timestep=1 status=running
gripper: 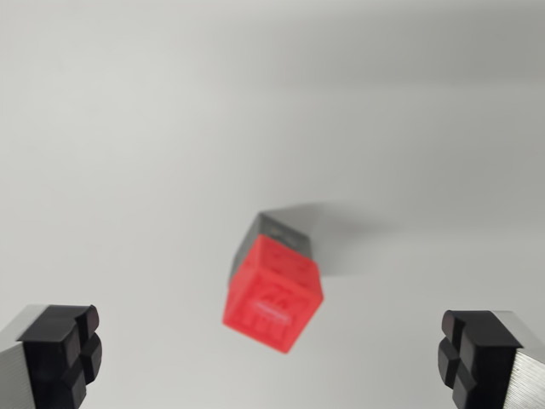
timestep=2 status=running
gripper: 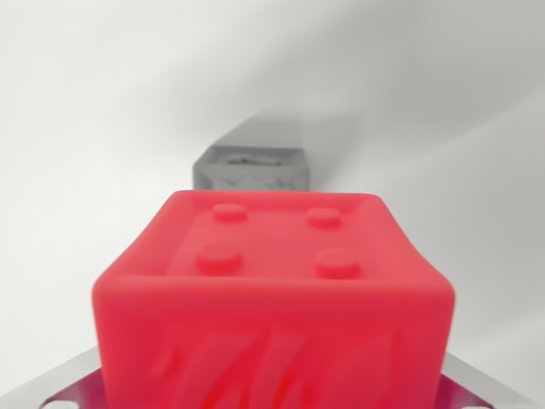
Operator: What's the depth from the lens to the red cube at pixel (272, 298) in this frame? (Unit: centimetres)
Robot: 6.7
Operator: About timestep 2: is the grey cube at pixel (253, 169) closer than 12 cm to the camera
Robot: No.
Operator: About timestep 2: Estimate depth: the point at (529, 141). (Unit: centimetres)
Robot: 24.7
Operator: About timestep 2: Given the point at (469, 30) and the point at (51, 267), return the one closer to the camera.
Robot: point at (469, 30)
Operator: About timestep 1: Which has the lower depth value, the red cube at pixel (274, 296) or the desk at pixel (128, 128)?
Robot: red cube
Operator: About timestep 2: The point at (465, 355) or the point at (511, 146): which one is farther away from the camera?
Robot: point at (465, 355)
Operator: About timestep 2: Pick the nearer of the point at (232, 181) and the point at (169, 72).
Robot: point at (232, 181)
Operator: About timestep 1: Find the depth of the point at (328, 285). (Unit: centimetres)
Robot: 42.1
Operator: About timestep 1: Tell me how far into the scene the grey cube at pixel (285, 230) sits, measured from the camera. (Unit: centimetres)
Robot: 39.1
